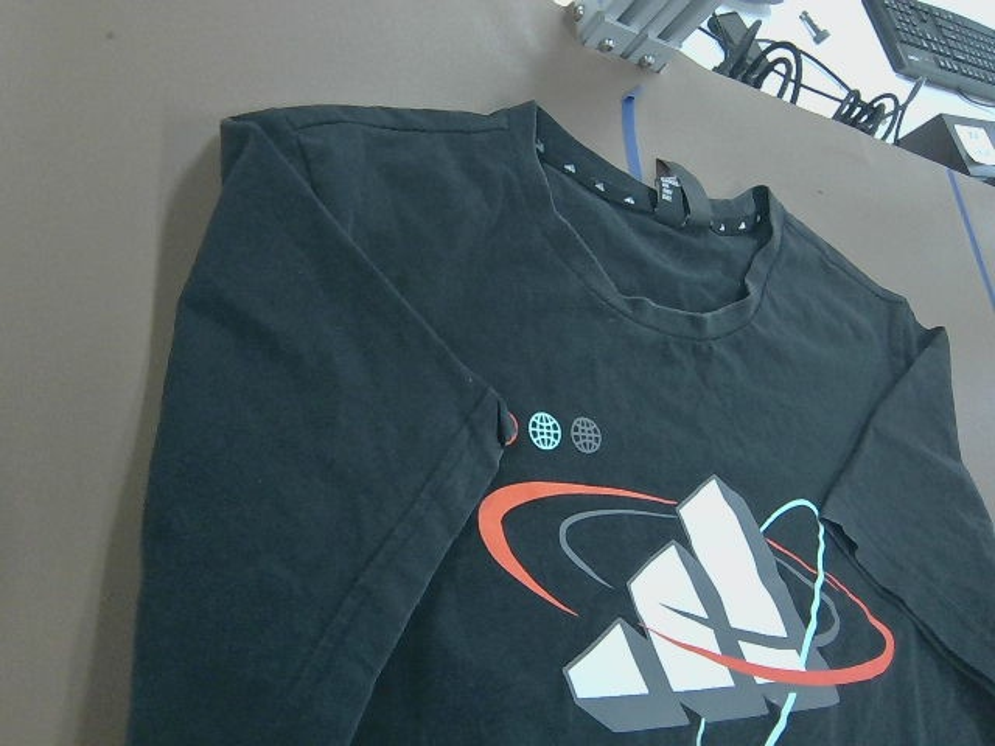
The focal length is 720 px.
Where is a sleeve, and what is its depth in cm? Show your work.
Location: (327, 457)
Edges: (158, 427), (486, 484)
Size in the image = sqrt((486 - 158)^2 + (484 - 427)^2) = 333 px
Real size ≈ 12.8 cm
Depth = focal length * real size / size in the image = 720 * 12.8 / 333 = 27.7 cm
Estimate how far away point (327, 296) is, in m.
0.289
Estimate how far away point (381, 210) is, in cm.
32.5
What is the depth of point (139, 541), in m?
0.242
